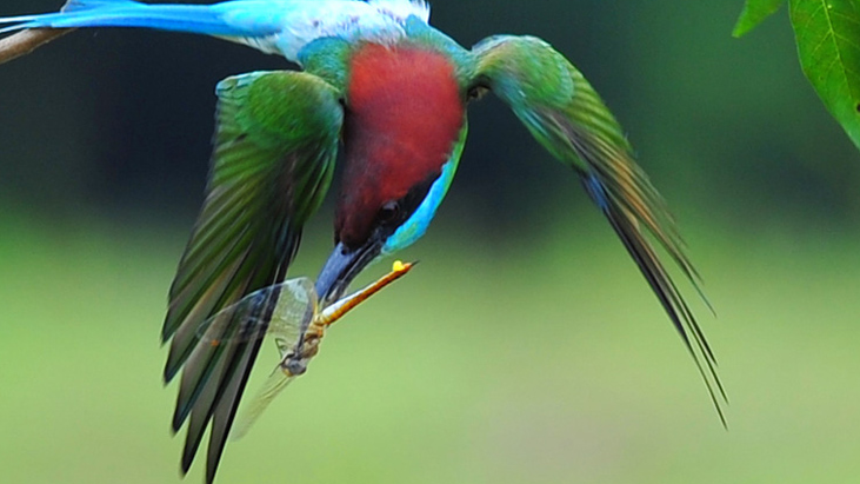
The length of the dragonfly is about 6 centimetres.
Looking through the camera, the dragonfly is about 51 centimetres away.
In this image, the depth of the bird at pixel 384,164 is roughly 50 centimetres.
